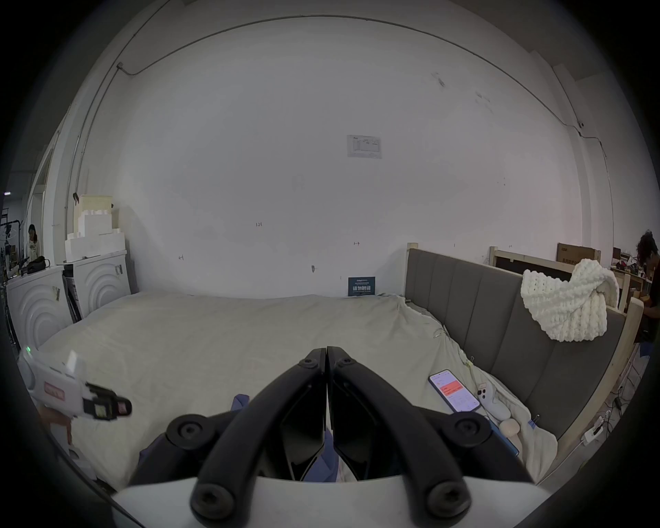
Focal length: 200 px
<question>The point at column 483, row 382 — depth? Answer in m. Leave out the unit.</question>
<answer>0.350</answer>
<question>What distance separates the point at column 337, row 292 from the camera? Answer in m. Leave out the unit.</question>
<answer>1.255</answer>
<question>Range to the point at column 364, row 99? Answer in m. Leave out the unit.</question>
<answer>1.035</answer>
